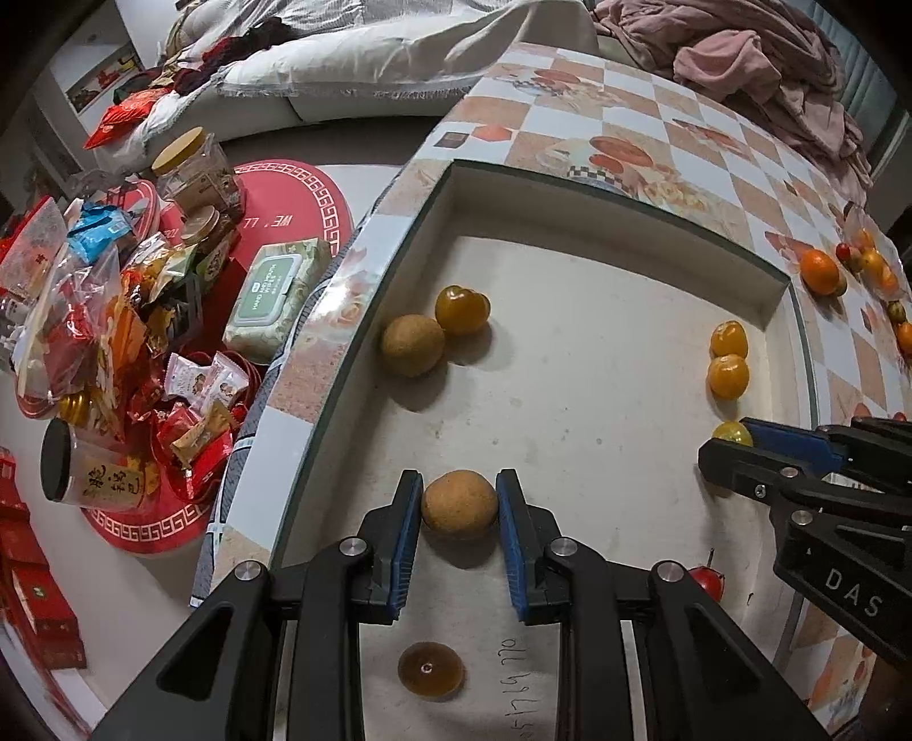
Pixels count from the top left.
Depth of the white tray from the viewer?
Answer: 0.144 m
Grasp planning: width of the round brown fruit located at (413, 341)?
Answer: 0.025 m
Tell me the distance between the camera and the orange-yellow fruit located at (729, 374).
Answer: 0.126 m
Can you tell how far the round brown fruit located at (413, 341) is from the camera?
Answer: 0.131 m
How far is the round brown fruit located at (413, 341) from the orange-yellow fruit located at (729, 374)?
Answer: 0.141 m
